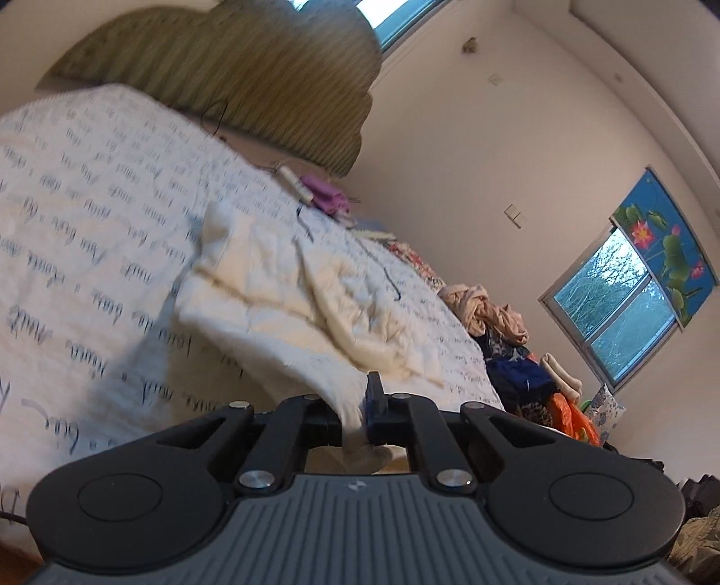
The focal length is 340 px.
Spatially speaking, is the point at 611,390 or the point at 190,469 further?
the point at 611,390

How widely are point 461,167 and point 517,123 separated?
0.582 m

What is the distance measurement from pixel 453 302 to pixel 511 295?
116.9cm

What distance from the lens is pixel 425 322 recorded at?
0.956 metres

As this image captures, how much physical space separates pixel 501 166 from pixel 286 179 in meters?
1.700

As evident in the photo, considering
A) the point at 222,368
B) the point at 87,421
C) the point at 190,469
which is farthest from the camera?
the point at 222,368

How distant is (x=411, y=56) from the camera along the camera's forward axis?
5.569 feet

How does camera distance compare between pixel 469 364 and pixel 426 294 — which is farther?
pixel 426 294

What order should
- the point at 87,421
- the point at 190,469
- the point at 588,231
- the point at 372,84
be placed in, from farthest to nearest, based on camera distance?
the point at 588,231 > the point at 372,84 > the point at 87,421 > the point at 190,469

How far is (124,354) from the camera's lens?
0.775ft

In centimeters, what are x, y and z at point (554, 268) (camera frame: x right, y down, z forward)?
(143.0, -22.4, 213.0)

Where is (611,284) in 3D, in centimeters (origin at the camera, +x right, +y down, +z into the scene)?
(192.2, -11.2, 201.3)

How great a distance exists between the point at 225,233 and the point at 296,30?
110.8 cm

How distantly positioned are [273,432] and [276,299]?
380 mm

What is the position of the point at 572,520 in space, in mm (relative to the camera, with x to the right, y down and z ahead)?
(39, 40, 42)

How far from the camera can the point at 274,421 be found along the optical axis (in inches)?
3.28

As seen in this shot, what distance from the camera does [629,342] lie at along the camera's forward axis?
1967mm

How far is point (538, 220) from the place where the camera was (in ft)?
6.930

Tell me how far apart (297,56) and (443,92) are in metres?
1.468

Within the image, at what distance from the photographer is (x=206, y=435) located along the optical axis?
0.251 ft

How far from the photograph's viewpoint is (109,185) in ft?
1.145

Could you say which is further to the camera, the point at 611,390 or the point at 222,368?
the point at 611,390

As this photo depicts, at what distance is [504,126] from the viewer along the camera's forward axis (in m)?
2.063
